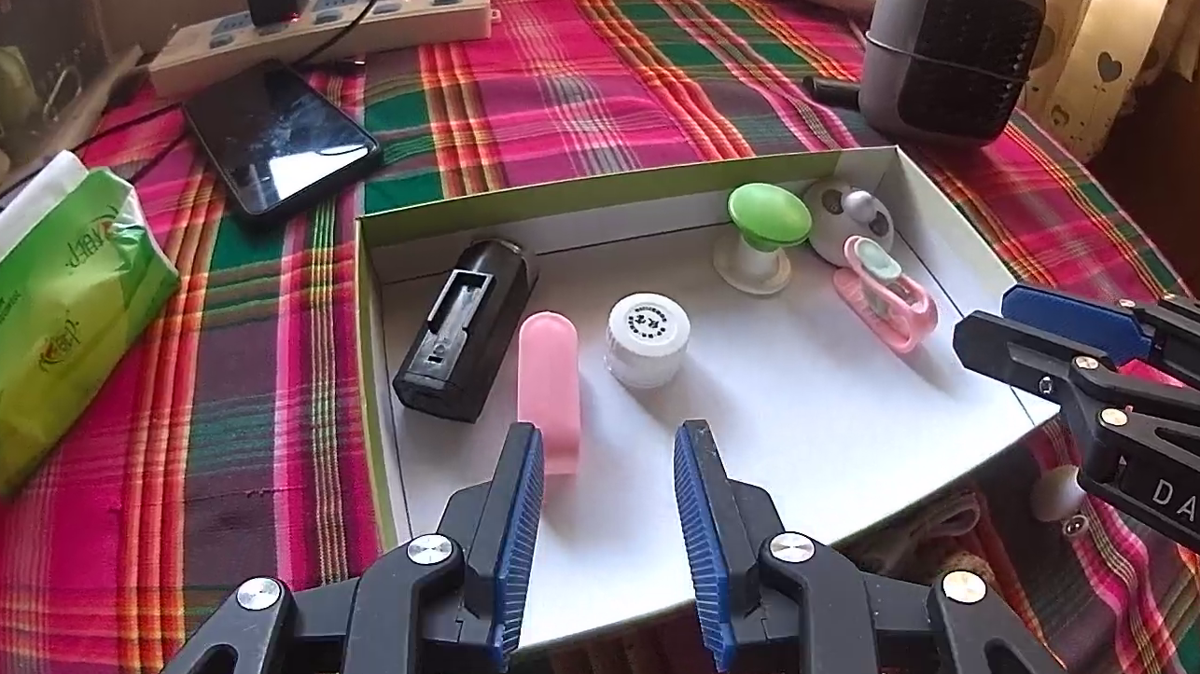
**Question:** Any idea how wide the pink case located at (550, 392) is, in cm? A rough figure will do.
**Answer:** About 2 centimeters, judging by the image.

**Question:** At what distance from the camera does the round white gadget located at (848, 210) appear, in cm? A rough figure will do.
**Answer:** Approximately 23 centimeters.

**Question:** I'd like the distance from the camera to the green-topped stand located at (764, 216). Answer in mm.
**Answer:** Looks like 207 millimeters.

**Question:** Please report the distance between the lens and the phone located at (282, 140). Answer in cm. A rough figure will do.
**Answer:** It's 26 centimeters away.

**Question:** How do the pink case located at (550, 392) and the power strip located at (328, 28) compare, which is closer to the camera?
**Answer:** The nearer one is the pink case.

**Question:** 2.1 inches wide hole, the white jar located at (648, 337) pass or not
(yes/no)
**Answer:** Yes

